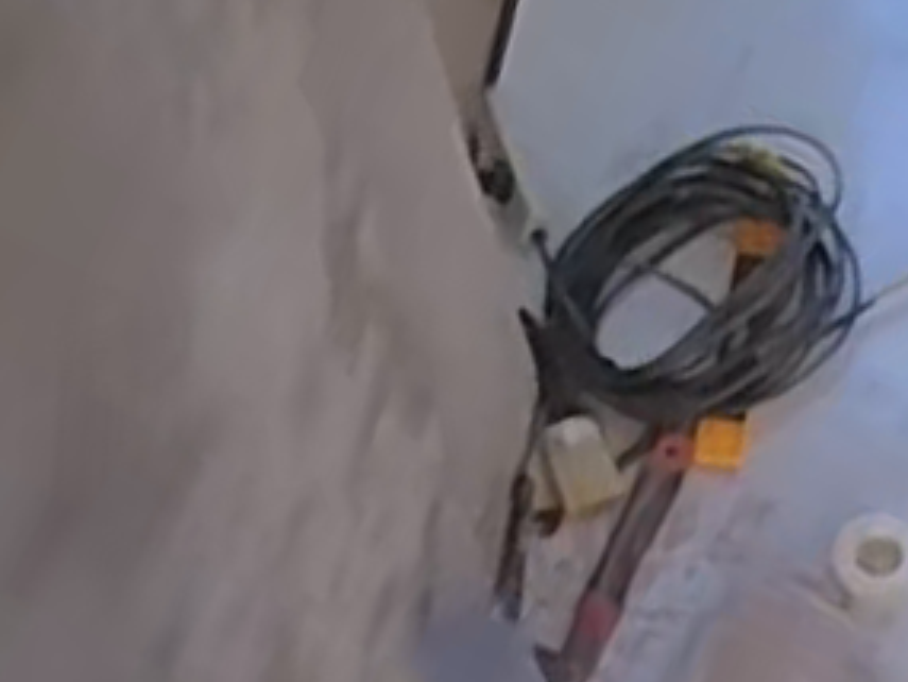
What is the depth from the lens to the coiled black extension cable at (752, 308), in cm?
159.3
